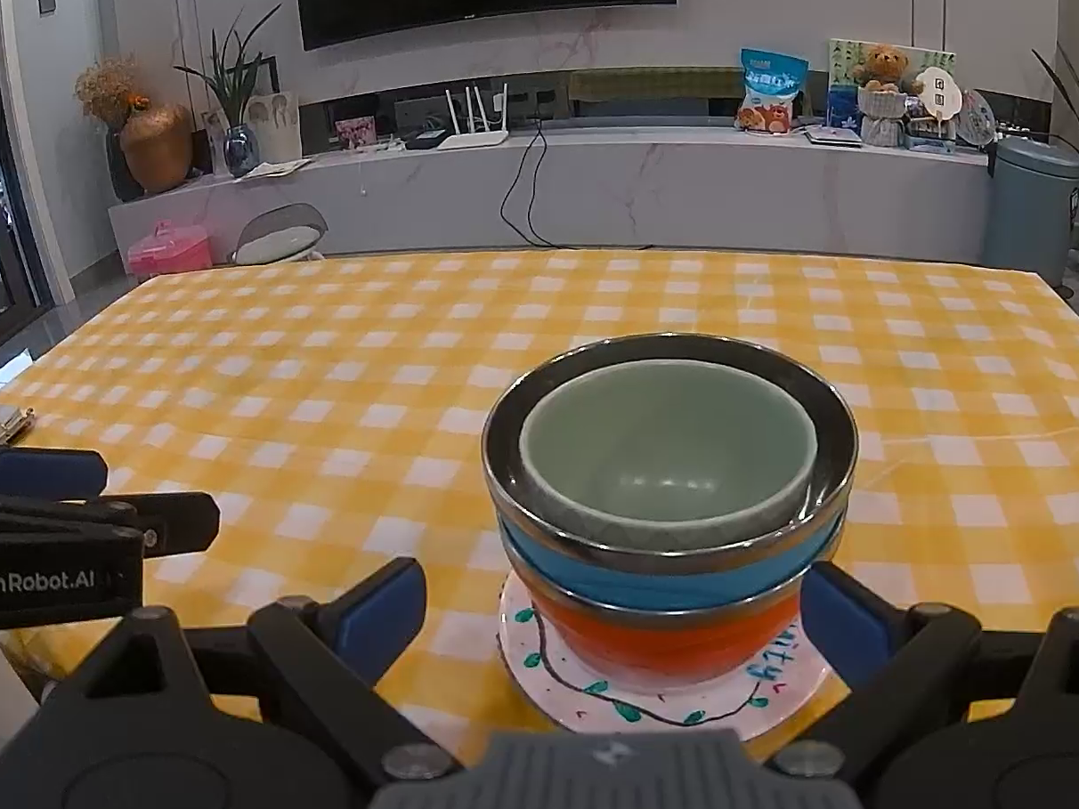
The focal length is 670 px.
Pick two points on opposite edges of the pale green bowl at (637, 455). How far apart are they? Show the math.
Physical span ≈ 9.4 cm
Edge pixels: (522, 458), (816, 451)
Span in the image = √((816 − 522)² + (458 − 451)²) = 294 px
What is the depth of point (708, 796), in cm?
5.1
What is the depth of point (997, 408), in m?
0.421
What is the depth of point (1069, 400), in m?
0.424
